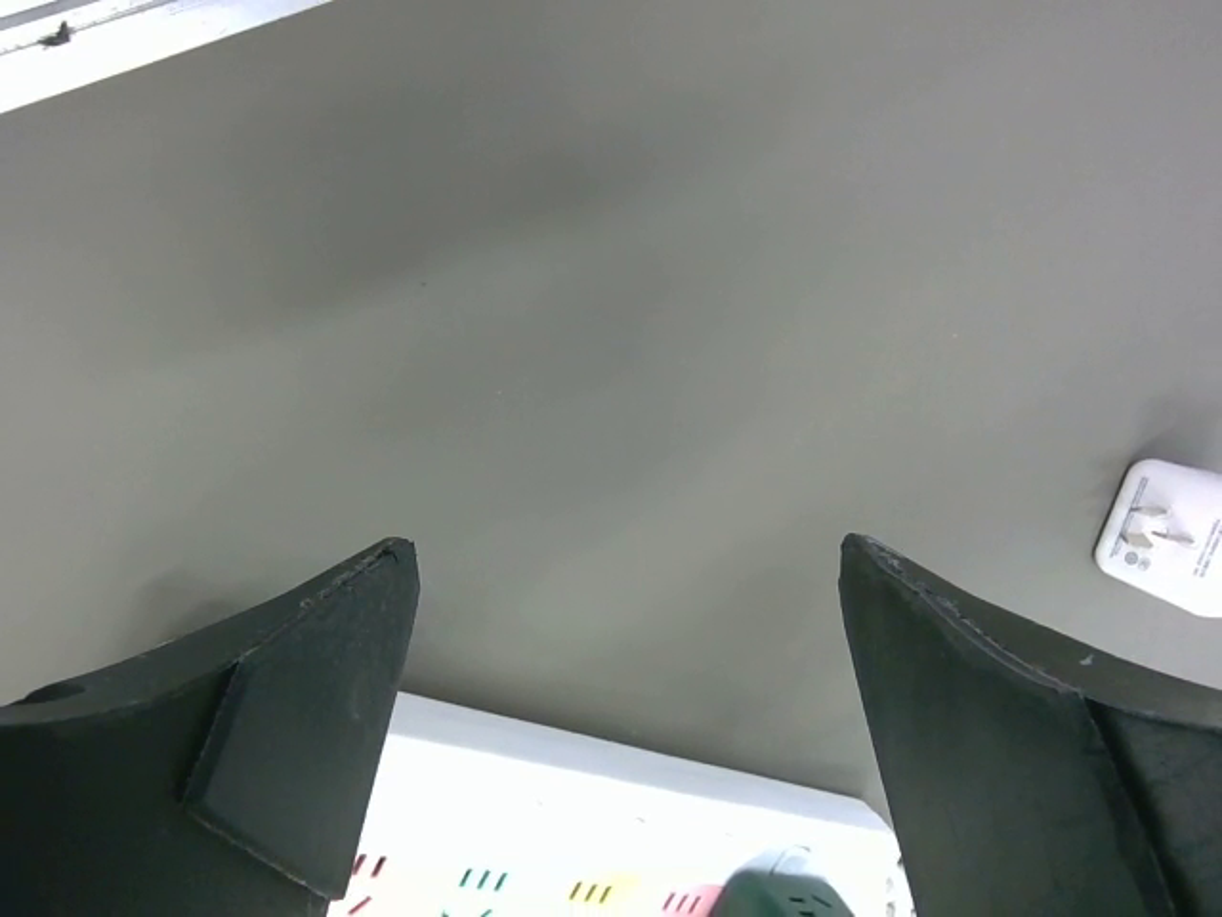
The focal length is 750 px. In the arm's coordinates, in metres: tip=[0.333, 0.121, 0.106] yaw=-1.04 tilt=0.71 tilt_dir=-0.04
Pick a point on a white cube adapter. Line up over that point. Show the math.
White cube adapter: pixel (1165, 533)
Spot straight below the gripper: (503, 446)
Gap right in the image ≈ 0.285 m
Gap up in the image ≈ -0.066 m
Image right, in the arm's axes = (cos(yaw), sin(yaw)) = (cos(-1.04), sin(-1.04)) = (0.506, -0.862)
Image up, in the arm's axes = (-sin(yaw), cos(yaw)) = (0.862, 0.506)
Move = gap right · image right + gap up · image up = 0.285 · (0.506, -0.862) + (-0.066) · (0.862, 0.506) = (0.087, -0.279) m
New position = tip + move = (0.333, 0.121) + (0.087, -0.279) = (0.420, -0.158) m
Length of the move = √(0.087² + (-0.279)²) = 0.292 m
Lined up to begin with (within 0.02 m)? 0.292 ≥ 0.02, so no
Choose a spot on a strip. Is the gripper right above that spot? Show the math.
Strip: pixel (573, 793)
Spot straight below the gripper: (503, 446)
Gap right in the image ≈ 0.010 m
Gap up in the image ≈ -0.114 m
Image right, in the arm's axes = (cos(yaw), sin(yaw)) = (cos(-1.04), sin(-1.04)) = (0.506, -0.862)
Image up, in the arm's axes = (-sin(yaw), cos(yaw)) = (0.862, 0.506)
Move = gap right · image right + gap up · image up = 0.010 · (0.506, -0.862) + (-0.114) · (0.862, 0.506) = (-0.093, -0.066) m
New position = tip + move = (0.333, 0.121) + (-0.093, -0.066) = (0.240, 0.055) m
Length of the move = √((-0.093)² + (-0.066)²) = 0.114 m
Lined up (within 0.02 m)? 0.114 ≥ 0.02, so no
